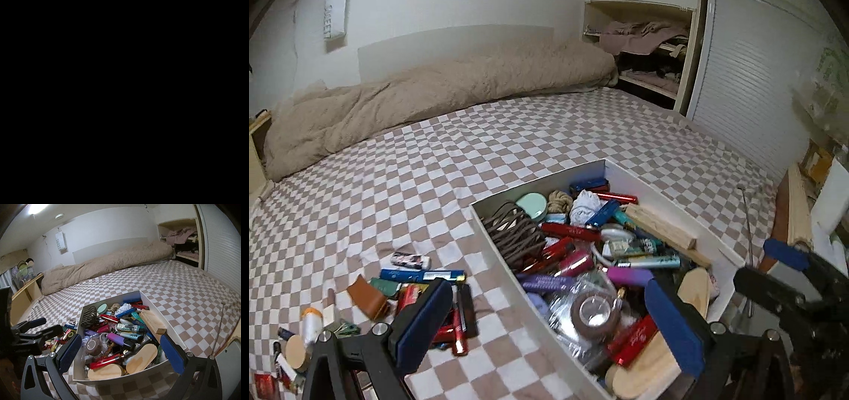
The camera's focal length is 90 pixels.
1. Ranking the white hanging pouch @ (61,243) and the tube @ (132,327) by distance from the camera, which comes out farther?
The white hanging pouch.
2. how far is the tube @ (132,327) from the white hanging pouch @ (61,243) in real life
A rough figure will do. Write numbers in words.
One hundred thirty-eight centimetres.
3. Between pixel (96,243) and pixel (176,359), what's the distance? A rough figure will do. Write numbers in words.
One hundred forty-three centimetres.
